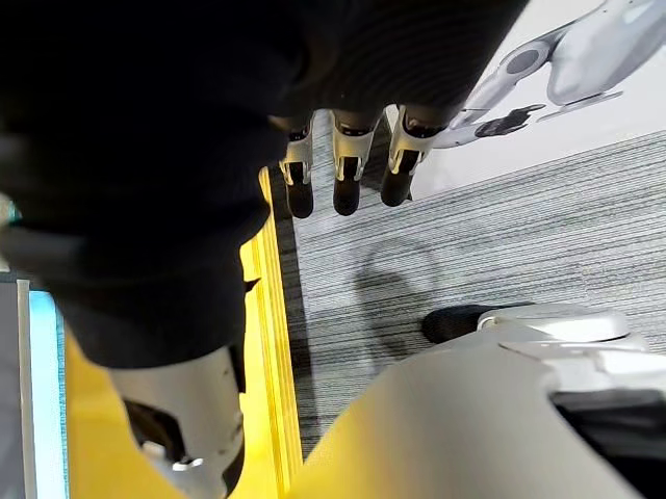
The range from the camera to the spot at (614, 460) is 7.8 cm.
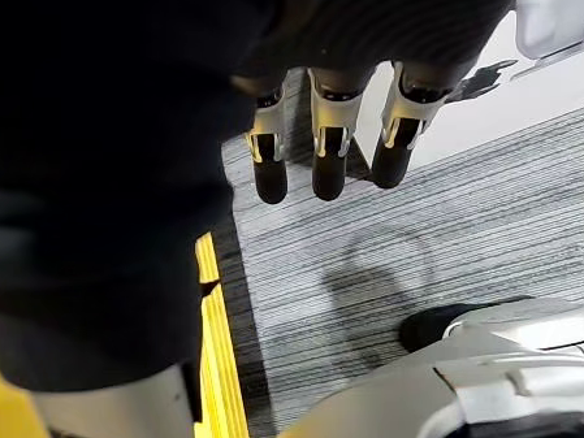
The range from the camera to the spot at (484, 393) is 9.2 cm.
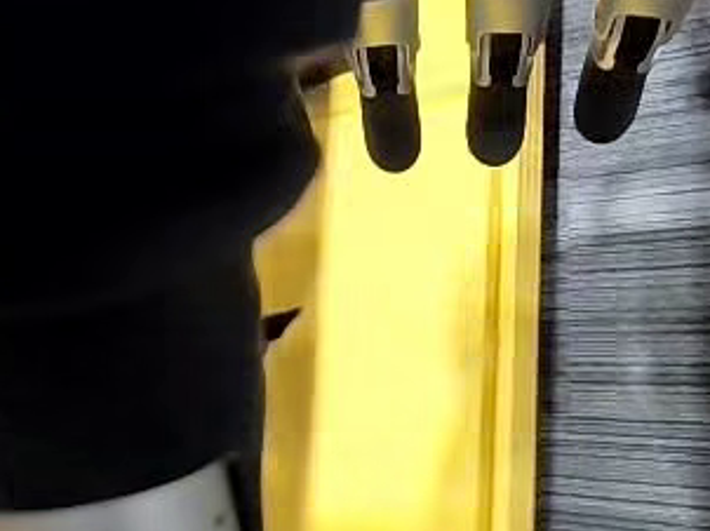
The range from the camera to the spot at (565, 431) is 57.9 cm.
